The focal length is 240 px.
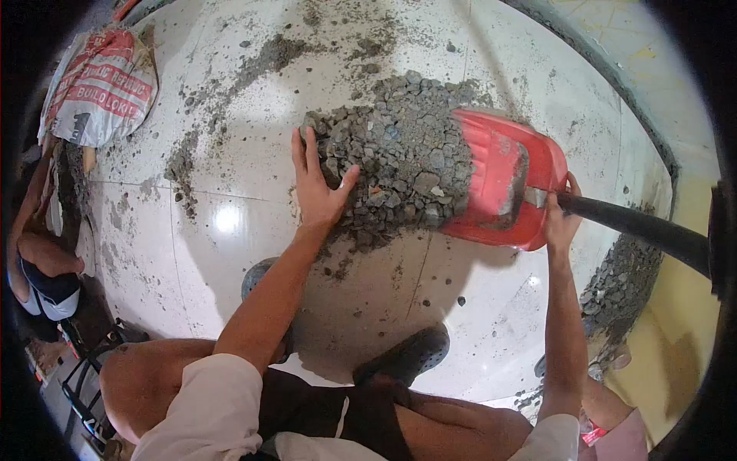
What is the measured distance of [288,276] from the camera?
0.326 m

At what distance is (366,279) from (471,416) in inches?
13.02

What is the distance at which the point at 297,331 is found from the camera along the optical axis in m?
0.524

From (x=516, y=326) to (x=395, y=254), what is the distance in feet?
1.425

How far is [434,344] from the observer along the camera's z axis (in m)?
0.493

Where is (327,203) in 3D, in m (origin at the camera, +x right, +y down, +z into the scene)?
(-0.061, -0.057, 0.353)

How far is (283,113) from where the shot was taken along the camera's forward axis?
14.36 inches

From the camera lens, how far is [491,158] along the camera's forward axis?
0.389 meters

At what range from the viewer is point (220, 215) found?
1.398 feet

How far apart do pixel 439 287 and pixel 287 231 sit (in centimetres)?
33.6

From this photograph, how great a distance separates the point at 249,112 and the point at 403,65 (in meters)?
0.300

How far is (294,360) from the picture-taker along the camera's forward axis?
0.536 m

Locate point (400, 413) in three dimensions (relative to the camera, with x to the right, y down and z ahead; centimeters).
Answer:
(5.5, 28.5, 31.2)

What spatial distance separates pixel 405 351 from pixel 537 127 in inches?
23.60

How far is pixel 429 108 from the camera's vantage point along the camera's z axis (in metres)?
0.350

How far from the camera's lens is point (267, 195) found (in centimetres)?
41.7

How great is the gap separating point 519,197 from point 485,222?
9.8cm

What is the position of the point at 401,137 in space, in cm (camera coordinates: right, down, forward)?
(5.6, -17.1, 36.2)
